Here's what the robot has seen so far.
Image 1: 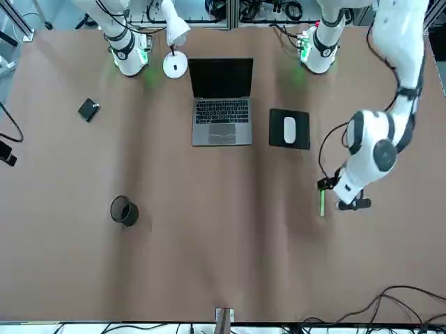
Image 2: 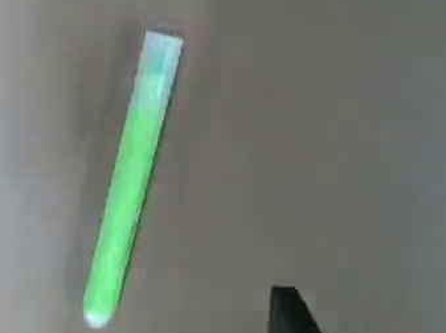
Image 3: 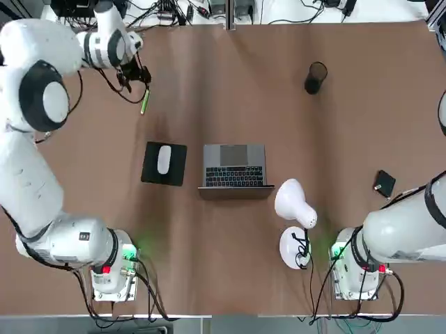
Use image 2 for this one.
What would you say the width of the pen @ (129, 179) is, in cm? 1.7
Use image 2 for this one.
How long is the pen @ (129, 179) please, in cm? 13.5
